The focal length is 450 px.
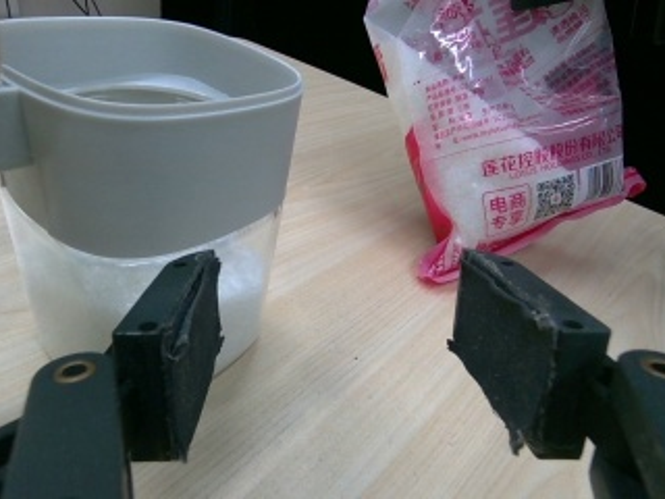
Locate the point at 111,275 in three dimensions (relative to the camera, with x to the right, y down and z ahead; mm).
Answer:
(-58, 7, 114)

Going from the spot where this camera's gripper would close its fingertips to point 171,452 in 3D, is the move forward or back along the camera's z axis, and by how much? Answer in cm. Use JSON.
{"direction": "back", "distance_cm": 4.5}

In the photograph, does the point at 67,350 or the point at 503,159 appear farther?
the point at 503,159

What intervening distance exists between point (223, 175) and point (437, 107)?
0.169 metres

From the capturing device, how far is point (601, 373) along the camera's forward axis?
0.073 meters

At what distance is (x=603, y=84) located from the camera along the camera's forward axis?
0.244 m

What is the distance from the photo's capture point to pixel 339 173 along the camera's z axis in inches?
12.84

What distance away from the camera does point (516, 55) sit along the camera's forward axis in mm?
244

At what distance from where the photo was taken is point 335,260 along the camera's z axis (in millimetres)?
238

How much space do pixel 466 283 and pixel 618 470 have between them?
0.042 meters

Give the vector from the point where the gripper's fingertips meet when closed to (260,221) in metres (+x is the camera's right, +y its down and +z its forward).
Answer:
(-0.023, -0.016, 0.016)

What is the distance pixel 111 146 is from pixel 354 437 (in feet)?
0.401

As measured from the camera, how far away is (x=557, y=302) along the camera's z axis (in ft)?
0.259

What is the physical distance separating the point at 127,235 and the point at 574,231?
318 millimetres

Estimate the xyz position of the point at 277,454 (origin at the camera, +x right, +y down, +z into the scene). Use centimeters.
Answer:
(-1.8, 6.7, 14.6)

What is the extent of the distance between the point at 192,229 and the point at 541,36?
0.225 meters

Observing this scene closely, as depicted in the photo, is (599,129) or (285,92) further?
(599,129)

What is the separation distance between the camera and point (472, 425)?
17.5 centimetres

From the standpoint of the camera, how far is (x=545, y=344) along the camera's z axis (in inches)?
2.90

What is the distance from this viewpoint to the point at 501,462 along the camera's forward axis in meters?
0.164

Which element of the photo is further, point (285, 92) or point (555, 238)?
point (555, 238)

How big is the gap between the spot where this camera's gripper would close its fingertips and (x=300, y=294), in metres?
0.099

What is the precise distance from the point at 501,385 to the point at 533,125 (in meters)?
0.193

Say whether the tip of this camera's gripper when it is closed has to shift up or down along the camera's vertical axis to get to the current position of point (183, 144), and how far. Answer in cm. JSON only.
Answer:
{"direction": "up", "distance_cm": 3.0}

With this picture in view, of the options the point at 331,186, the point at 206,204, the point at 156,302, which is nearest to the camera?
the point at 156,302

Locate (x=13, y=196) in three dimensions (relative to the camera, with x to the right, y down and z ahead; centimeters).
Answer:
(-8.1, -1.3, 10.9)

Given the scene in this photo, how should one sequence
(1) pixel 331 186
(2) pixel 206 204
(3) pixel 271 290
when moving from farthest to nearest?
(1) pixel 331 186 > (3) pixel 271 290 > (2) pixel 206 204
